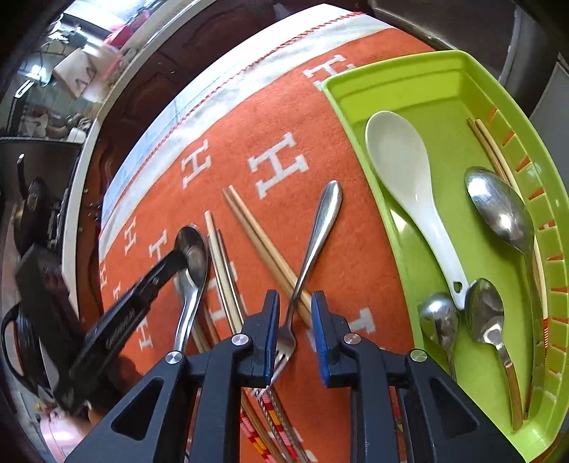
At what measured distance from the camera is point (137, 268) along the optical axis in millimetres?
233

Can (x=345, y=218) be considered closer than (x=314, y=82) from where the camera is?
Yes

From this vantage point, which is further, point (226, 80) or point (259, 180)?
point (226, 80)

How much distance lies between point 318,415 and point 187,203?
0.216 metres

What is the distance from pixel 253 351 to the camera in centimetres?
7.6

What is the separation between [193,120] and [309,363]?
289 mm

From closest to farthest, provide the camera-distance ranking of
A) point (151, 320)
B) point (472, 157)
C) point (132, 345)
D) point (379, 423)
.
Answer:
point (379, 423), point (472, 157), point (151, 320), point (132, 345)

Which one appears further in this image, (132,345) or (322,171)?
(132,345)

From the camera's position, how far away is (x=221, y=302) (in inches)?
6.40

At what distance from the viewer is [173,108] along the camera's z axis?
0.274 metres

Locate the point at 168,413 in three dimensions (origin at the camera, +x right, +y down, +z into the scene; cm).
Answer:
(-3.6, 4.9, 4.1)

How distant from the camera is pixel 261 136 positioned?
17.0 cm

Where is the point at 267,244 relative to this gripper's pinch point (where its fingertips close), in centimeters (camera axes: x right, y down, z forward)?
(-1.9, -3.7, 1.9)

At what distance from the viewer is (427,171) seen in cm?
10.6

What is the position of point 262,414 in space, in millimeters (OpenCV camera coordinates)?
(-25, 134, 134)

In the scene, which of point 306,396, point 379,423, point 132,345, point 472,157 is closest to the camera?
point 379,423

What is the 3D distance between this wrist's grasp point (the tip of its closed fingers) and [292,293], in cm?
0.9

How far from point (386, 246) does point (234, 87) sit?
0.787 feet

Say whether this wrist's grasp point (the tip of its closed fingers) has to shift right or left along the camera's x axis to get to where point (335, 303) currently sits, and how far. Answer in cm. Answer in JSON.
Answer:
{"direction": "right", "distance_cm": 2.4}

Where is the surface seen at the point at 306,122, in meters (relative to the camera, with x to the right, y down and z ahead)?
(0.010, -0.096, 0.153)

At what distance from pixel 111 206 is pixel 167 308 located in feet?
1.059

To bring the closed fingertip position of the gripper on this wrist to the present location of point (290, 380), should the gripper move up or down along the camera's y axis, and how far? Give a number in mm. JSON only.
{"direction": "down", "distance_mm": 57}

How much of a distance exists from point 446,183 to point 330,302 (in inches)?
4.02

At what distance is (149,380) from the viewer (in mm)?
51

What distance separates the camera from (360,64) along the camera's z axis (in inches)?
5.49

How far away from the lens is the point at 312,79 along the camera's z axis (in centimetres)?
15.8

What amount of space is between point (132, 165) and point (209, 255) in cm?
31.9
